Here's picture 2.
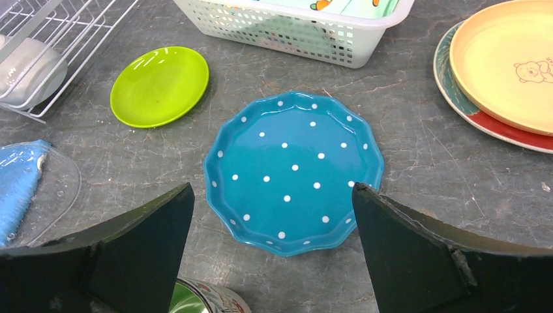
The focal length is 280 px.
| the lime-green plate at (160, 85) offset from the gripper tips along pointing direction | 27.0 cm |
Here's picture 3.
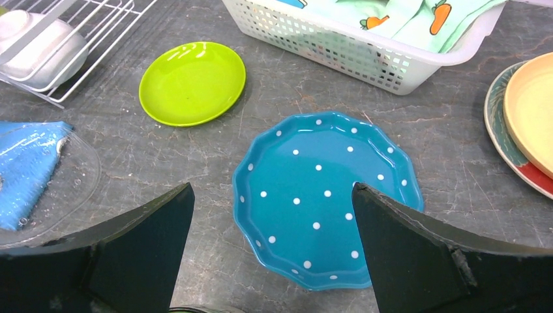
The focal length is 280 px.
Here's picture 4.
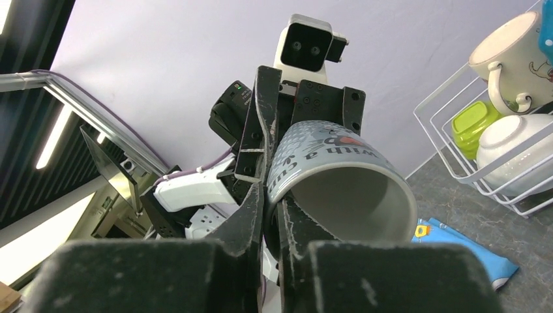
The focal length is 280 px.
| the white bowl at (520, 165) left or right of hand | Right |
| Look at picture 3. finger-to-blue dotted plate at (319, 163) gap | 18.5 cm |
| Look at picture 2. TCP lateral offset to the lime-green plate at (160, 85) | 17.2 cm left |
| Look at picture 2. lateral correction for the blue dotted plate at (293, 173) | Right |
